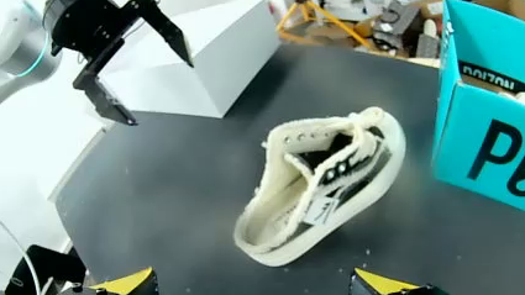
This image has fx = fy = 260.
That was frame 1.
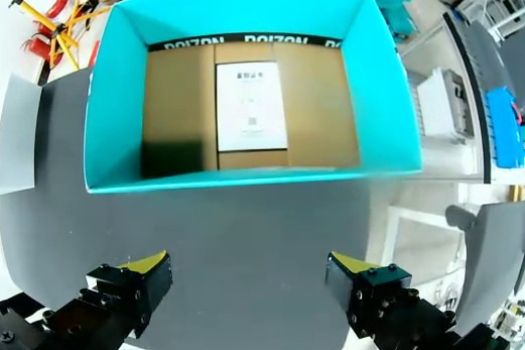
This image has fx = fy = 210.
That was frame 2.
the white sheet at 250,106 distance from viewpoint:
34.6cm
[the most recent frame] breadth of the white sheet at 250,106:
11.4cm
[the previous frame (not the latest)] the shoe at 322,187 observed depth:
25.6cm
